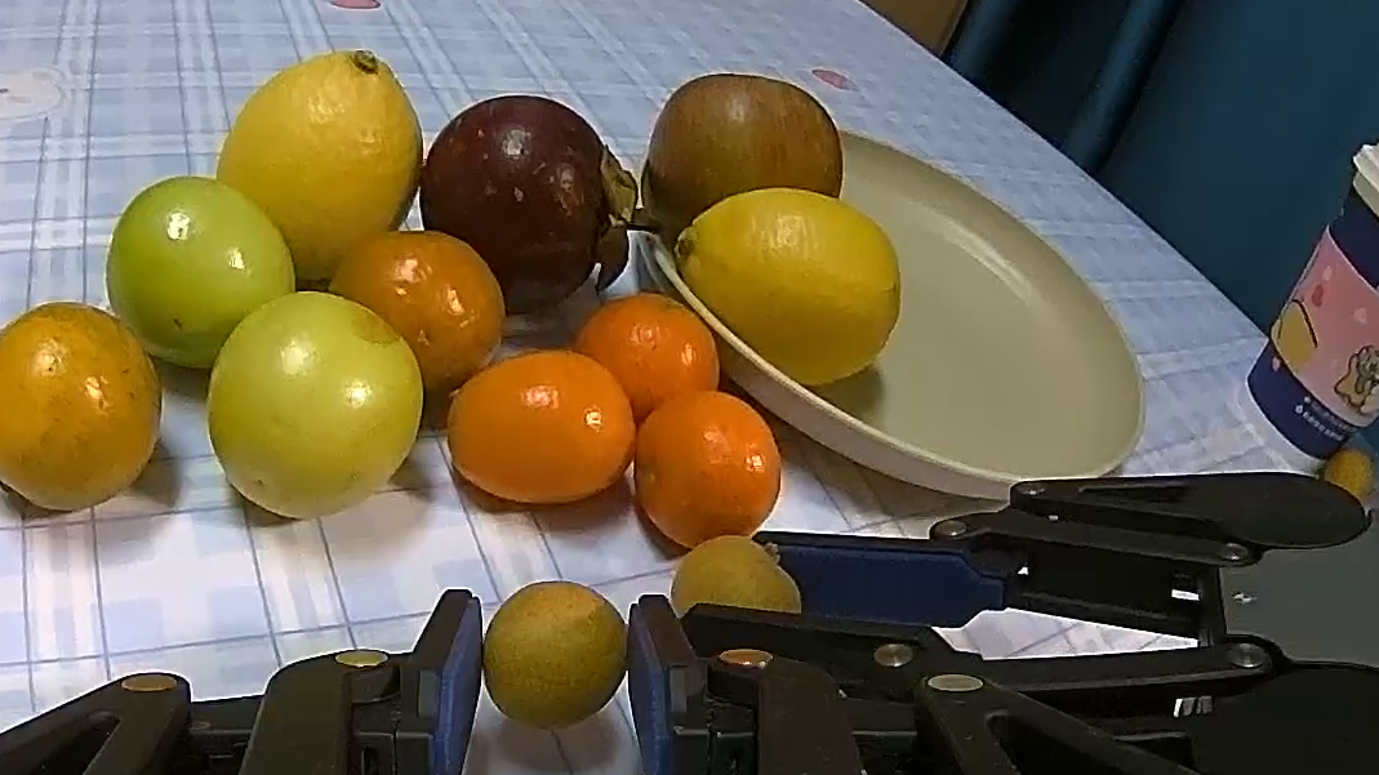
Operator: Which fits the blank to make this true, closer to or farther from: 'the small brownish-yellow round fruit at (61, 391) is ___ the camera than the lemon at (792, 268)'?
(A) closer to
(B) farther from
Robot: A
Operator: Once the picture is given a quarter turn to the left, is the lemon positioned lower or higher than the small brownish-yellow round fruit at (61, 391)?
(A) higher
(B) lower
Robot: A
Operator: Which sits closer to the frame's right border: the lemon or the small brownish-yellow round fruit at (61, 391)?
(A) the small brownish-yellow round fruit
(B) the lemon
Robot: B
